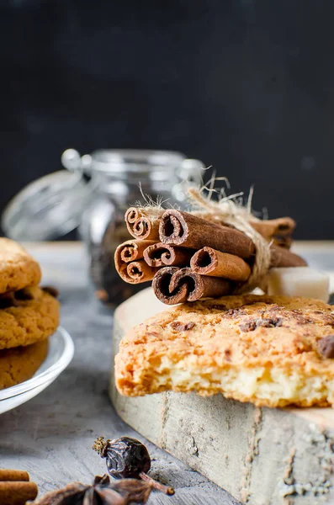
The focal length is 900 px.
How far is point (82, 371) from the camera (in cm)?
37.6
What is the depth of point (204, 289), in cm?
30.2
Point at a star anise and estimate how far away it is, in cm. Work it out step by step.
Pixel: (99, 493)
Opposite edges: (30, 503), (151, 489)
Span in the image = sqrt((151 - 30)^2 + (503 - 489)^2) = 122 px
Physical span ≈ 3.6 cm
Distance from the camera = focal length * physical span / span in the image = 900 * 3.6 / 122 = 26.6 cm
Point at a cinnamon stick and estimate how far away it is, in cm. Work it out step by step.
Pixel: (203, 234)
Opposite edges: (160, 223), (254, 248)
Span in the image = sqrt((254 - 160)^2 + (248 - 223)^2) = 97 px
Physical span ≈ 3.3 cm
Distance from the camera = focal length * physical span / span in the image = 900 * 3.3 / 97 = 30.6 cm
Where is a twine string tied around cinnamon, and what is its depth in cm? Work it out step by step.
Pixel: (241, 225)
Opposite edges: (193, 187), (266, 274)
Span in the image = sqrt((266 - 193)^2 + (274 - 187)^2) = 114 px
Physical span ≈ 4.3 cm
Distance from the camera = focal length * physical span / span in the image = 900 * 4.3 / 114 = 33.9 cm
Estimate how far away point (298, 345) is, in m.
0.270
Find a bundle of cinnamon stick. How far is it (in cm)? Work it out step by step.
Pixel: (195, 252)
Opposite edges: (114, 256), (301, 257)
Span in the image = sqrt((301 - 114)^2 + (257 - 256)^2) = 187 px
Physical span ≈ 6.3 cm
Distance from the camera = focal length * physical span / span in the image = 900 * 6.3 / 187 = 30.3 cm
